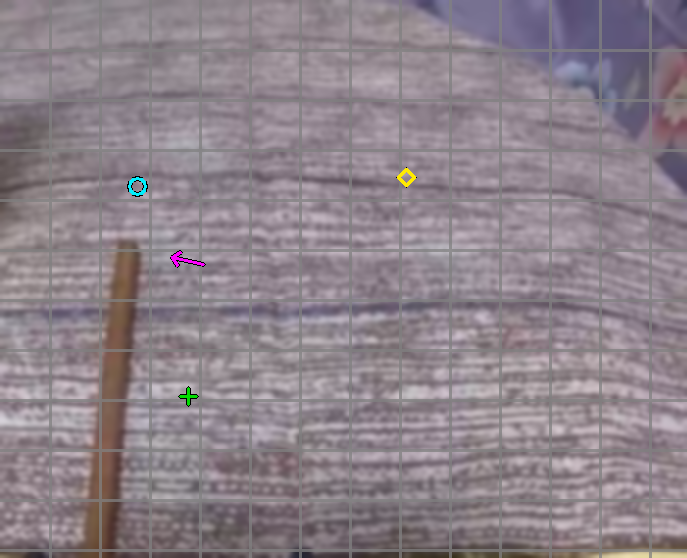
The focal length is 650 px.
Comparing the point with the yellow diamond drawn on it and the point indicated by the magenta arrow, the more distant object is the point with the yellow diamond drawn on it.
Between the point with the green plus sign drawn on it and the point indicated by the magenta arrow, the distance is 63 mm.
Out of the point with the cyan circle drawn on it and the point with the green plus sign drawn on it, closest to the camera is the point with the green plus sign drawn on it.
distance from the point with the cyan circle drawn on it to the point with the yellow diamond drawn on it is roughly 111 mm
